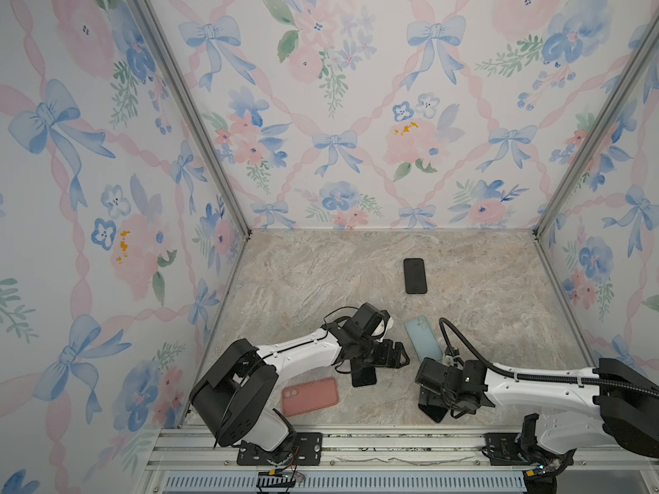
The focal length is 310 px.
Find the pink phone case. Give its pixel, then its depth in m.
(320, 393), 0.854 m
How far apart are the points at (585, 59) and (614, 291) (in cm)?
63.7
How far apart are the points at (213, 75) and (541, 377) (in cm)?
104.6
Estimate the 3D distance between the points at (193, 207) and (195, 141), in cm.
19.8
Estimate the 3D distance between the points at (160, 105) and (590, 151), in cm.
123.5
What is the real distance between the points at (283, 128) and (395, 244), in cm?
55.4
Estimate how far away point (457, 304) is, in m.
1.02
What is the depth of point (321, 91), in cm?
86.4
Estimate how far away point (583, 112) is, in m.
0.91
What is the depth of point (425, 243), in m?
1.20
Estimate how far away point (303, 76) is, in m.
0.84
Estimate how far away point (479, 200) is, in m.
1.16
